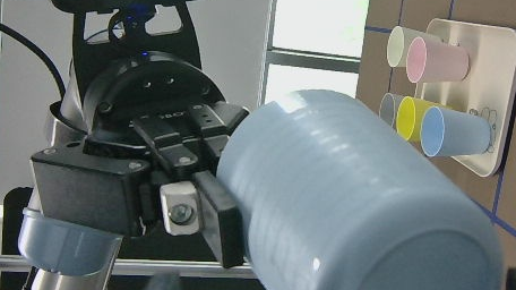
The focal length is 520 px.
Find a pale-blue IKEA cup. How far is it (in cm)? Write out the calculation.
Position in the image: (450, 131)
Endpoints: (421, 131), (490, 131)
Apparent size = 490 − 421 = 69 px
Physical size ≈ 10.1 cm
Distance = focal length × physical size / apparent size = 520 × 10.1 / 69 = 76.1 cm
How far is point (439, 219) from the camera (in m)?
0.132
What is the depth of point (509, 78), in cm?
74.7
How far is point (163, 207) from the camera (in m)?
0.194
